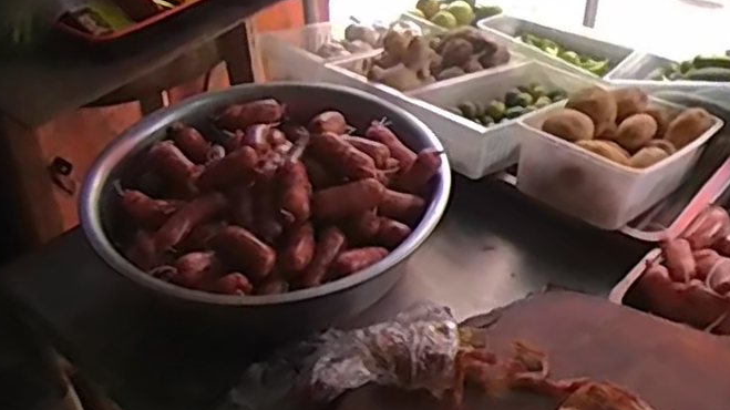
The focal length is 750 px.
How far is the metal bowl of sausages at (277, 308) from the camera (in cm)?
79.2
